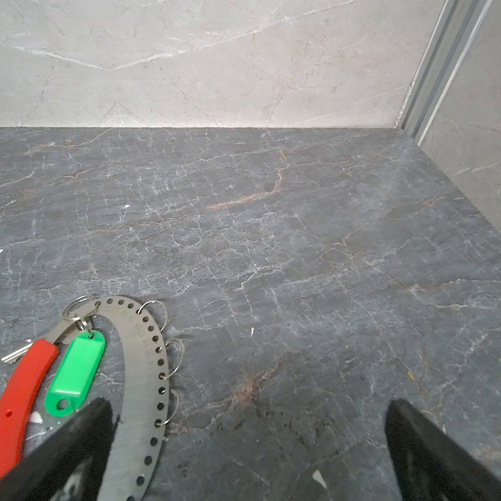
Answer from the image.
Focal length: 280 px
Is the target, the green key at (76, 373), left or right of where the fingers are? The answer is left.
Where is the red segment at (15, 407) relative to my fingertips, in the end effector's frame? It's 5.2 inches to the left, 2.3 inches down and 1.8 inches forward in the gripper's frame.
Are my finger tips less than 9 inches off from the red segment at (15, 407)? yes
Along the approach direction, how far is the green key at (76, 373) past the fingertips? The green key at (76, 373) is 2.5 inches ahead.
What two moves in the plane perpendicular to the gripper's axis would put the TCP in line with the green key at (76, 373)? To center the green key at (76, 373) on the tool axis, the gripper moves 4.2 inches to the left and 2.2 inches down.
